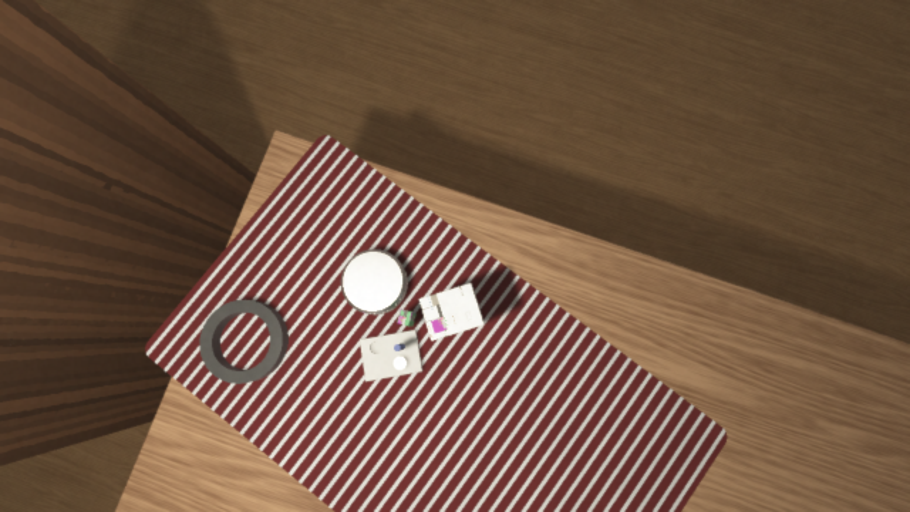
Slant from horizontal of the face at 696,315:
0 deg
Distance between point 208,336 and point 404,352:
10.0 inches
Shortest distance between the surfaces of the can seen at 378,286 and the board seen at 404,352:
1.1 inches
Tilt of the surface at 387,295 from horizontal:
1 deg
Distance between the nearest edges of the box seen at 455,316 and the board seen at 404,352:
0.9 inches
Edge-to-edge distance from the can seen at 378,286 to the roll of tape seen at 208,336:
3.6 inches
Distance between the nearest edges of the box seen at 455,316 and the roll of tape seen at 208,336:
7.5 inches
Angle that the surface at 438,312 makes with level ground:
0 deg
